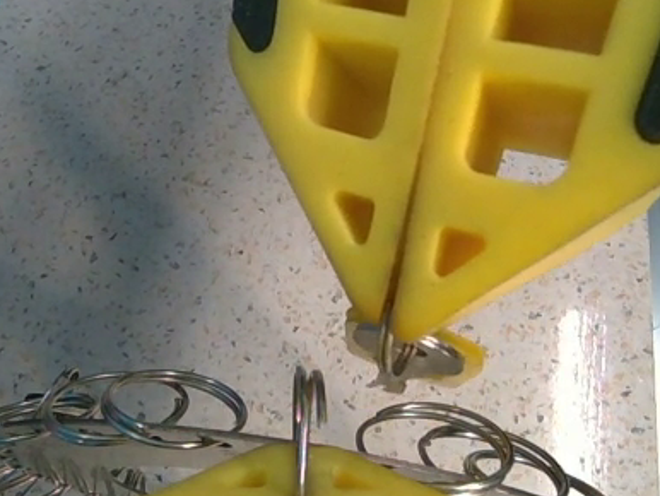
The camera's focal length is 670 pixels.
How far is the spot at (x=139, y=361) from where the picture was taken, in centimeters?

25.2 centimetres

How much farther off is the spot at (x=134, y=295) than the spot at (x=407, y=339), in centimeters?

18.6 centimetres

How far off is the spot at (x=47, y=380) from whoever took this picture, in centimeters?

24.6 centimetres

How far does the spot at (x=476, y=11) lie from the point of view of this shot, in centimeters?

6.6 centimetres

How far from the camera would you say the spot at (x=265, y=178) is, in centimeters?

29.3 centimetres

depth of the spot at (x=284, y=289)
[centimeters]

26.9 centimetres

